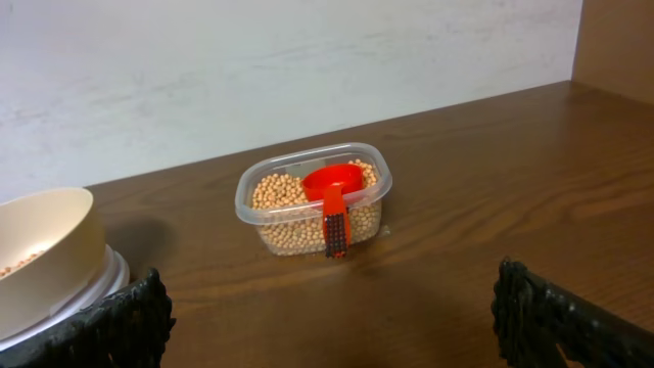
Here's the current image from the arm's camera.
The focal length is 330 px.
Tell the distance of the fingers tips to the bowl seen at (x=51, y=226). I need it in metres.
about 0.403 meters

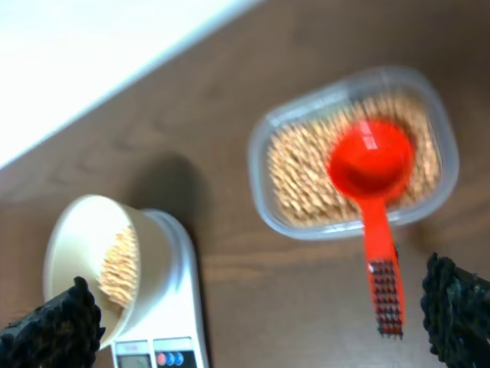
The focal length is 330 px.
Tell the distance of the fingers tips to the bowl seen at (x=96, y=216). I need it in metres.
about 0.367 meters

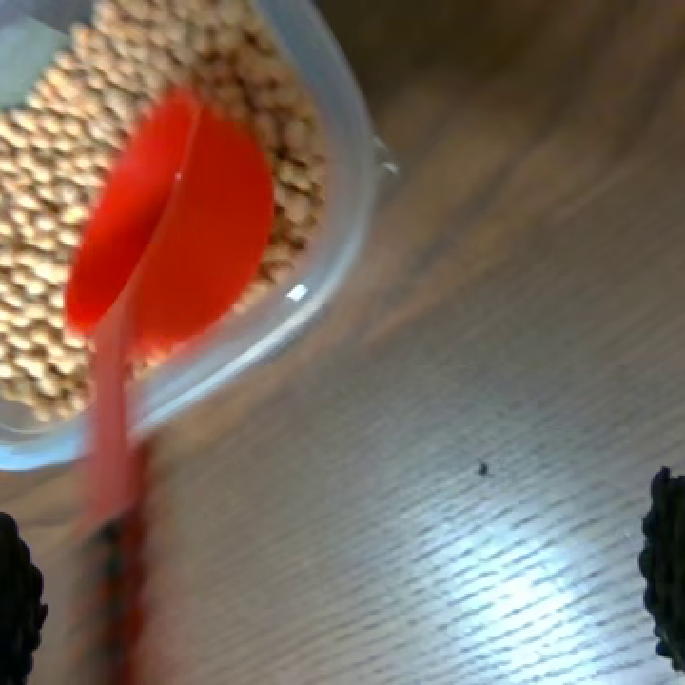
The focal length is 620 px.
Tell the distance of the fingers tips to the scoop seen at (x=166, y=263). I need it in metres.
about 0.082 meters

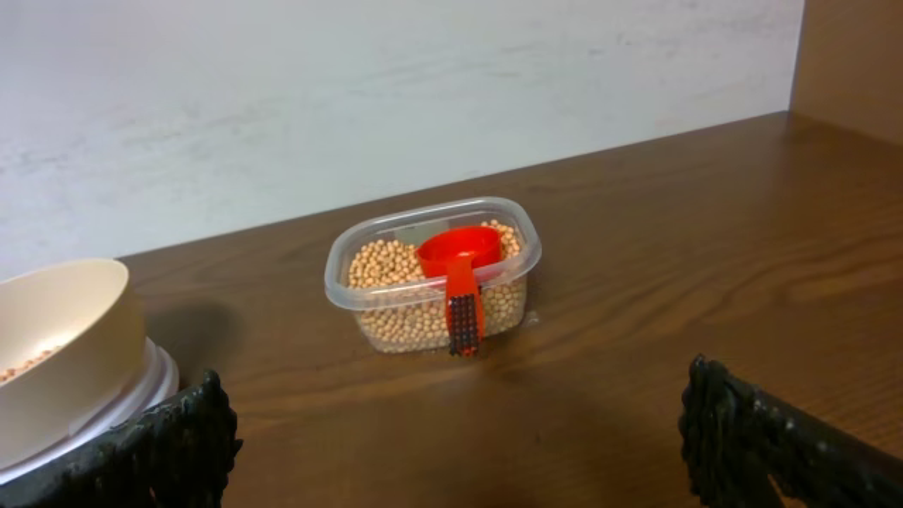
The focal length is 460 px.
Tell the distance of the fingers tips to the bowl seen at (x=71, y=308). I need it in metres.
about 0.401 meters

